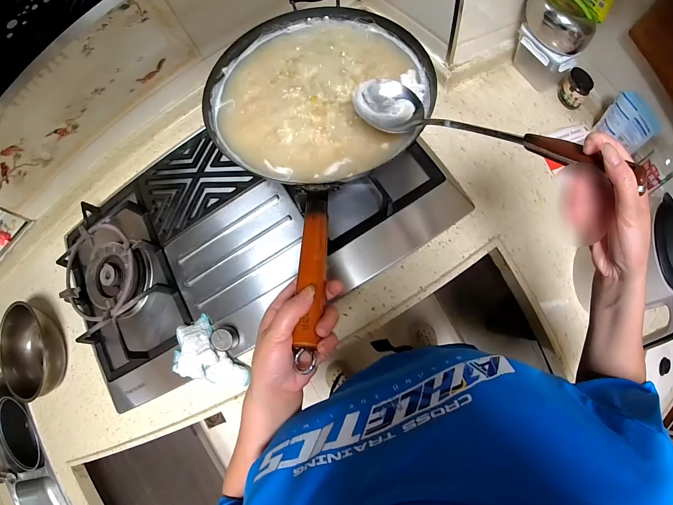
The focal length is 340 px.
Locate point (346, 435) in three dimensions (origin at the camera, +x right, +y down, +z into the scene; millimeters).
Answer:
(13, 153, 253)

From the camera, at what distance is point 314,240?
35.3 centimetres

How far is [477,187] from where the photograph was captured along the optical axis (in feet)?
1.831

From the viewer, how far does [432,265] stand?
530 millimetres

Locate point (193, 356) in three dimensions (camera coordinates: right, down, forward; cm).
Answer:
(-22.1, 16.6, 48.0)

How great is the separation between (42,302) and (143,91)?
1.853 ft

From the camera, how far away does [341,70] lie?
1.478ft

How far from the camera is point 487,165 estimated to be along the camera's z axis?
0.557 meters

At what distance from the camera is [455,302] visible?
1244mm

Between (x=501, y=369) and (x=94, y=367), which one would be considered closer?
(x=501, y=369)

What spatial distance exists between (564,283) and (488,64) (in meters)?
0.462

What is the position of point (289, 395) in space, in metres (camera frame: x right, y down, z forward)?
(-0.043, 0.141, 0.309)

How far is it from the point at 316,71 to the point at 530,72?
490 millimetres

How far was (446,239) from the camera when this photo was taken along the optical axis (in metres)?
0.538

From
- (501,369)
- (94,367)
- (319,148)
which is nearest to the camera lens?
(501,369)

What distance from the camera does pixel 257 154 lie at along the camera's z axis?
435 millimetres

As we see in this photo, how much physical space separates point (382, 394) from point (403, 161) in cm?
42.7

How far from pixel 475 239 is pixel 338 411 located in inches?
14.91

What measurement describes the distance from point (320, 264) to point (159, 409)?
0.446 meters

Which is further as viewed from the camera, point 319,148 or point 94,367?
point 94,367

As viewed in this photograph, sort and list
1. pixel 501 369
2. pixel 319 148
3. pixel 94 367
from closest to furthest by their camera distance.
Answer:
pixel 501 369 → pixel 319 148 → pixel 94 367

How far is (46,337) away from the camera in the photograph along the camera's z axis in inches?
19.25
